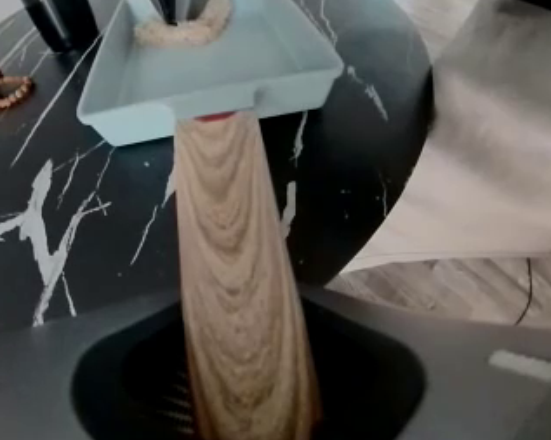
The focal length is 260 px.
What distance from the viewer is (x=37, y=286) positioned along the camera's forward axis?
0.113 metres

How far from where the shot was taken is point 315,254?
0.131m

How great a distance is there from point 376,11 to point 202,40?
8.07 inches

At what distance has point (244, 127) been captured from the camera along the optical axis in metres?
0.108

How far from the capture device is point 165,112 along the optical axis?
13.0 centimetres

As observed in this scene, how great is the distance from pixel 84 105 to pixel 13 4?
0.698 meters

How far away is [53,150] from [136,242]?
4.29 inches

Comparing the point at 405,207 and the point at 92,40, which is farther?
the point at 92,40

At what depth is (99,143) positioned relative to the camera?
0.151m

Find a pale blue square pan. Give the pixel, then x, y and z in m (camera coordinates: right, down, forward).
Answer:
(275, 66), at (0.003, -0.118, 0.181)

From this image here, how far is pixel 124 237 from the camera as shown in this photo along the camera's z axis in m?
0.128

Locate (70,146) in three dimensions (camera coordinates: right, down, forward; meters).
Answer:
(-0.147, -0.046, 0.149)

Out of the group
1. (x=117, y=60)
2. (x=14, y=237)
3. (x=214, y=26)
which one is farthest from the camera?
(x=214, y=26)

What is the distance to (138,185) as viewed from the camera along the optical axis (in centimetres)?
14.0

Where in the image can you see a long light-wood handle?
[230, 247]

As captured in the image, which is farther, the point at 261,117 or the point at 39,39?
the point at 39,39

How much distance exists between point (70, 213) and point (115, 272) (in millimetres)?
51

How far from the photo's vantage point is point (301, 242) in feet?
0.436

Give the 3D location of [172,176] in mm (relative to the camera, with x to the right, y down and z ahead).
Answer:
(-60, -24, 144)
